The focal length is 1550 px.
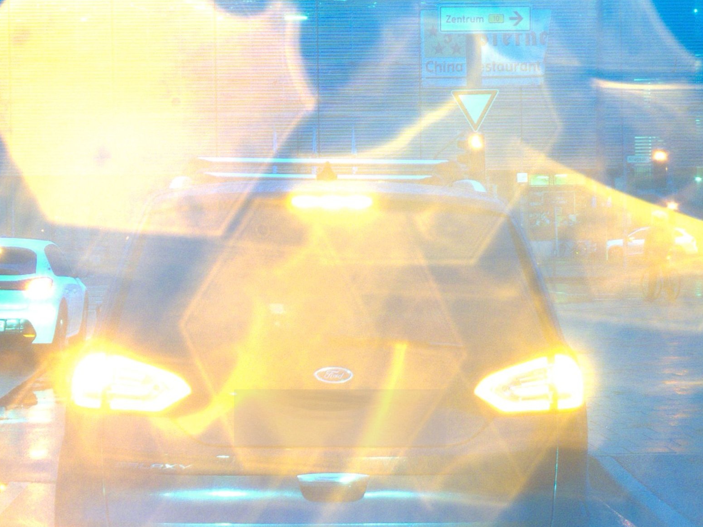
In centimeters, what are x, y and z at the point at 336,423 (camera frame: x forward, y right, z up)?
(474, -4, -49)

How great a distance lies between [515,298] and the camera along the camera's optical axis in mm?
4717

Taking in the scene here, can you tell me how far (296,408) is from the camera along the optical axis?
15.4 ft

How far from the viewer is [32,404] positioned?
17846 millimetres

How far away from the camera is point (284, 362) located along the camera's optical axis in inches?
184

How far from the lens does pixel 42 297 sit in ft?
58.7

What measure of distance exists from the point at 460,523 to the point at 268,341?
2.62 ft

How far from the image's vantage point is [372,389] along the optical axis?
4722 mm

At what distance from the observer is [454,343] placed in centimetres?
468

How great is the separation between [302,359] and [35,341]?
44.5 ft

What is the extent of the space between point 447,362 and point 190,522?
3.01 feet

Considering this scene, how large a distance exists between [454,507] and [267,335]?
774 mm

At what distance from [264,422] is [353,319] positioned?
41 cm

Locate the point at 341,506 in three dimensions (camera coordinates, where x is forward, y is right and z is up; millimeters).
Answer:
(4704, -29, -734)

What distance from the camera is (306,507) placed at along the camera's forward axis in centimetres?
471

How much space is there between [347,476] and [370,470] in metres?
0.07

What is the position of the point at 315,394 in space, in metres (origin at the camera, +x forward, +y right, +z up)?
(4.72, -0.11, -0.40)

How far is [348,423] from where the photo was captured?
474 centimetres
